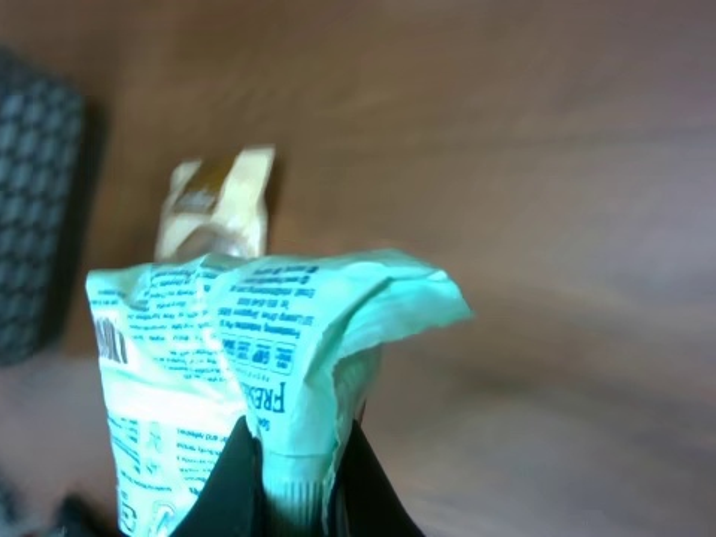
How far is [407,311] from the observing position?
0.076 meters

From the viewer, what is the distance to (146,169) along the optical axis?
1.763 feet

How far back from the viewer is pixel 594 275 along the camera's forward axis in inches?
12.30

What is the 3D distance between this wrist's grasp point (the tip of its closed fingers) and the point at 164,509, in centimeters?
4.9

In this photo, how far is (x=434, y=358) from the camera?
1.165 ft

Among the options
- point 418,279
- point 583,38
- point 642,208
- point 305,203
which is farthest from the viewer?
point 305,203

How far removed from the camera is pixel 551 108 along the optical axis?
33.5 centimetres

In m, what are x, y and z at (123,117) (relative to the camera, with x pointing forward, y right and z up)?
(0.571, -0.290, 0.187)

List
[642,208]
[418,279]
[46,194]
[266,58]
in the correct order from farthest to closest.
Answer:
1. [46,194]
2. [266,58]
3. [642,208]
4. [418,279]

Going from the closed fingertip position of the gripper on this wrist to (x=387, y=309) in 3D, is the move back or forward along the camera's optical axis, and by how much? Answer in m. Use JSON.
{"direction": "back", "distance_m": 0.020}

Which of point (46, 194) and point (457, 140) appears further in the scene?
point (46, 194)

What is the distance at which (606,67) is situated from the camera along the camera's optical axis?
12.65 inches

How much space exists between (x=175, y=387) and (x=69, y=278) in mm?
569

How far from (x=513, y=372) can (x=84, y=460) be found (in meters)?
0.503

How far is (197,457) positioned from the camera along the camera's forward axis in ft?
0.352

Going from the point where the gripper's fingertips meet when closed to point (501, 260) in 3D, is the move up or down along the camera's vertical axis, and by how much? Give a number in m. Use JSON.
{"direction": "up", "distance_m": 0.040}

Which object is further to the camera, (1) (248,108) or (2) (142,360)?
(1) (248,108)

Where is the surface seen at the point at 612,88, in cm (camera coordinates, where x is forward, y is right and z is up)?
(31.8, 16.0, 11.4)

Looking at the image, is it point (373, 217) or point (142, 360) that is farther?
point (373, 217)

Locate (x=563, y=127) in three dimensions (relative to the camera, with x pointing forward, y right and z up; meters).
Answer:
(0.330, 0.134, 0.093)

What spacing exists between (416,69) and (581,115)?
128 millimetres

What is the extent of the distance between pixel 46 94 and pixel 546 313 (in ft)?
1.768

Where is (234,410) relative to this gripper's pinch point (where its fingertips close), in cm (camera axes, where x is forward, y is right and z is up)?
(0.6, -1.7, 0.4)

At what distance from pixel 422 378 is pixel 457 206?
0.417 ft

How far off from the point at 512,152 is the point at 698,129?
10.2cm

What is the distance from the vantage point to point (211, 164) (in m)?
0.468

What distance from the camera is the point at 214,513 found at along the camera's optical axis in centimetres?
5.8
